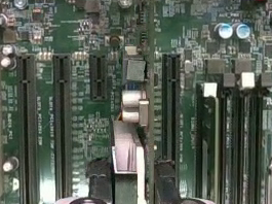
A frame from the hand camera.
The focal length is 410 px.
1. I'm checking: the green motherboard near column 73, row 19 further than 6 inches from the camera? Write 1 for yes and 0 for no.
1
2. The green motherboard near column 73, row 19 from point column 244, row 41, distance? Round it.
The Euclidean distance from the green motherboard near column 73, row 19 to point column 244, row 41 measures 4 inches.
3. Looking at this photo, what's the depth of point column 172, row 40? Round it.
The camera sees point column 172, row 40 at a depth of 9 inches.
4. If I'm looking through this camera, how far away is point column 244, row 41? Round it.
From the lens, point column 244, row 41 is about 9 inches away.
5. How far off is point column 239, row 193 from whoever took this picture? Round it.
Measured from the camera, point column 239, row 193 is 10 inches away.
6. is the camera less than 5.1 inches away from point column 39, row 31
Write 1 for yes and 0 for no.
0
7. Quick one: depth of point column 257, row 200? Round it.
The depth of point column 257, row 200 is 10 inches.
